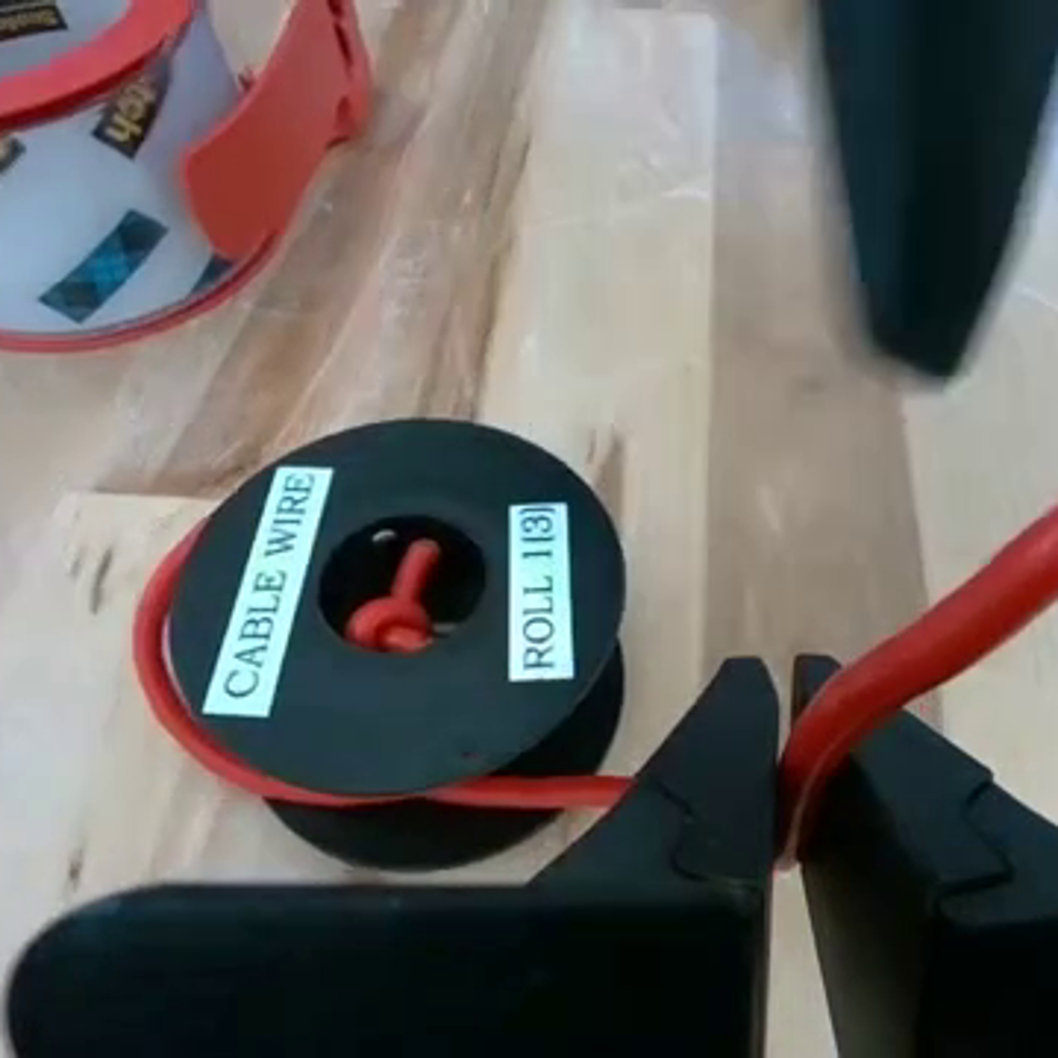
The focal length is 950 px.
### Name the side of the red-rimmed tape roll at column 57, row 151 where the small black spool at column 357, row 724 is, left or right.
right

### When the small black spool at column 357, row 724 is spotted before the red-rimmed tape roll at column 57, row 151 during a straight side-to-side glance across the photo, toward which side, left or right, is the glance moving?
left

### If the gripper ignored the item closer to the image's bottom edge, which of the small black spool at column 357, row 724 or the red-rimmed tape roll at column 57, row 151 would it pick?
the red-rimmed tape roll

